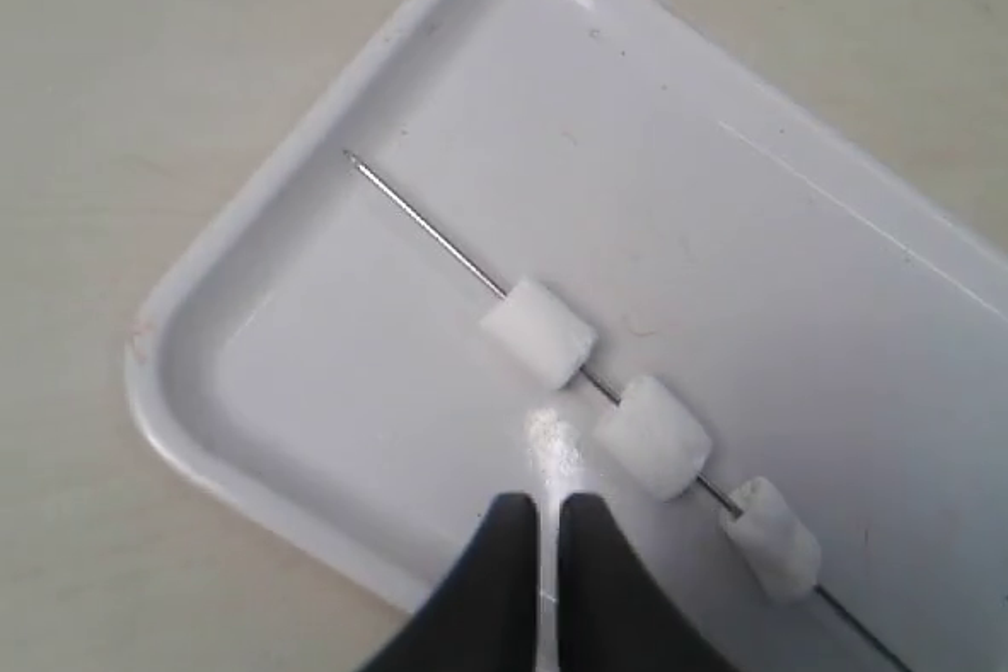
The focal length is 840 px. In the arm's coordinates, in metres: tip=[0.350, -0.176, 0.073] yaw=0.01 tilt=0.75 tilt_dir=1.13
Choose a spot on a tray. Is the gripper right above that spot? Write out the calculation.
Tray: pixel (870, 362)
Where the gripper would land: (419, 563)
Error right in the image ≈ 0.138 m
Error up in the image ≈ 0.062 m
Image right, in the arm's axes = (cos(yaw), sin(yaw)) = (cos(0.01), sin(0.01)) = (1.000, 0.010)
Image up, in the arm's axes = (-sin(yaw), cos(yaw)) = (-0.010, 1.000)
Move = error right · image right + error up · image up = 0.138 · (1.000, 0.010) + 0.062 · (-0.010, 1.000) = (0.137, 0.063) m
Goal = tip + move = (0.350, -0.176) + (0.137, 0.063) = (0.487, -0.113) m
Distance to move = √(0.137² + 0.063²) = 0.151 m
Lined up (within 0.02 m)? 0.151 ≥ 0.02, so no
